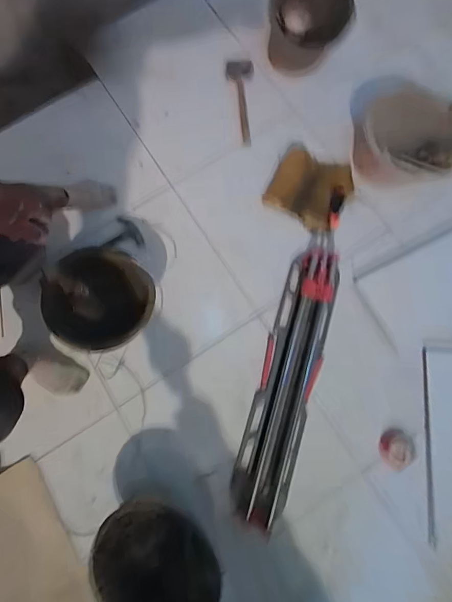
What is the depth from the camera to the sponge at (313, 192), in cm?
112.4
